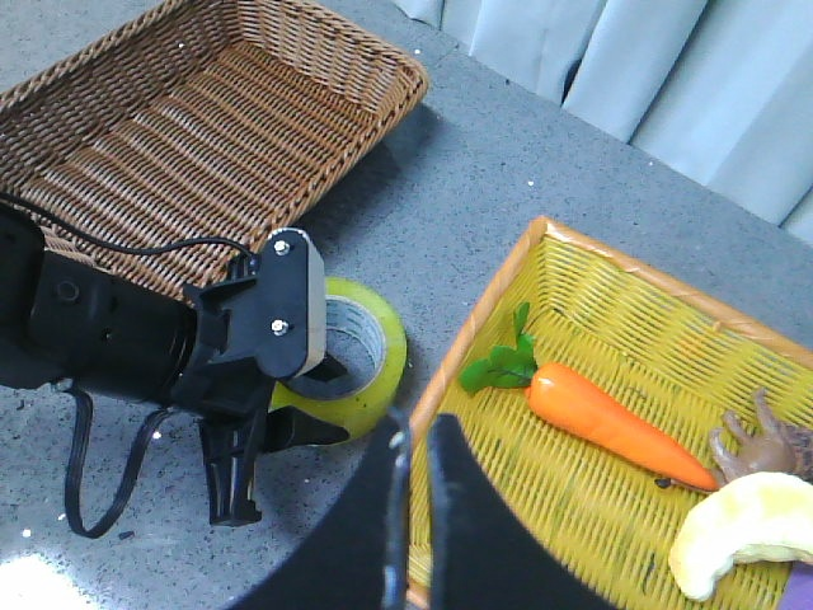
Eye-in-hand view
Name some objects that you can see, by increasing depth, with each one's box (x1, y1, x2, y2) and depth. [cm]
yellow toy banana: [669, 471, 813, 601], 38.7 cm
orange toy carrot: [460, 304, 719, 491], 42.7 cm
brown toy octopus: [709, 388, 813, 487], 43.0 cm
brown wicker basket: [0, 0, 428, 296], 56.4 cm

